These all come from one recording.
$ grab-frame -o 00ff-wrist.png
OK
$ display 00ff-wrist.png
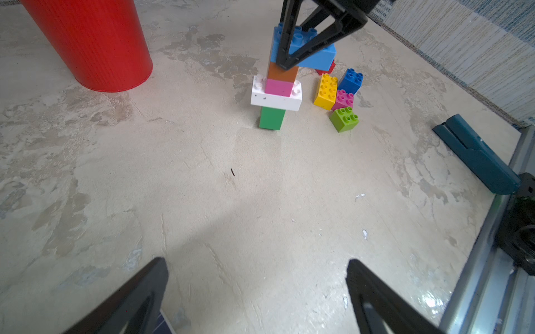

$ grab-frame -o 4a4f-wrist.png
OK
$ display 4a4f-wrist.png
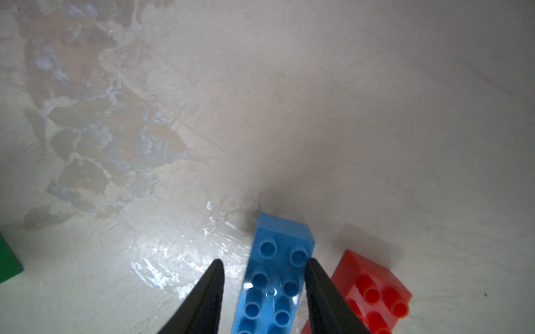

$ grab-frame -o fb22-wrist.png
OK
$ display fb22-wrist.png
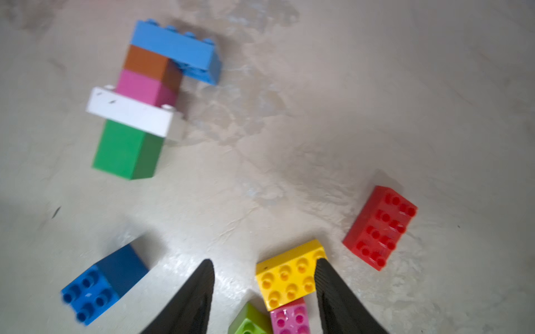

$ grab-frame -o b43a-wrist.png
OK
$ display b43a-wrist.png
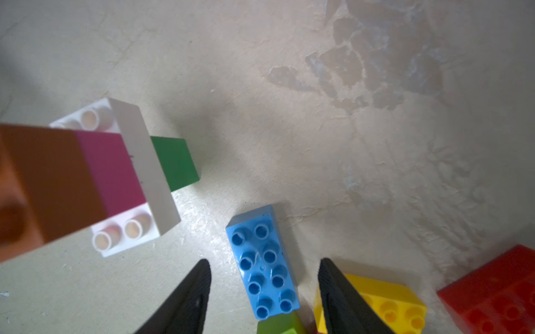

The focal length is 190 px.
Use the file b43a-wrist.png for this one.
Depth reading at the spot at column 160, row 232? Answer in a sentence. The range from the camera to the spot at column 160, row 232 is 8.9 cm.
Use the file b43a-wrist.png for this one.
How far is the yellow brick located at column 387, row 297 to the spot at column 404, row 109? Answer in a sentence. In the real scene, the yellow brick located at column 387, row 297 and the spot at column 404, row 109 are separated by 11.8 cm, point to point.
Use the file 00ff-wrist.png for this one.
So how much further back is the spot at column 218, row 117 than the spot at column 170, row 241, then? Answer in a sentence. The depth of the spot at column 218, row 117 minus the depth of the spot at column 170, row 241 comes out to 8.5 cm.
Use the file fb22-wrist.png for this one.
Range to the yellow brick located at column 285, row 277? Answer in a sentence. The picture puts the yellow brick located at column 285, row 277 at a depth of 16.2 cm.
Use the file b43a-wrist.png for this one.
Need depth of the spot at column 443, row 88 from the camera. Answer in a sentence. Seen from the camera, the spot at column 443, row 88 lies at a depth of 12.7 cm.
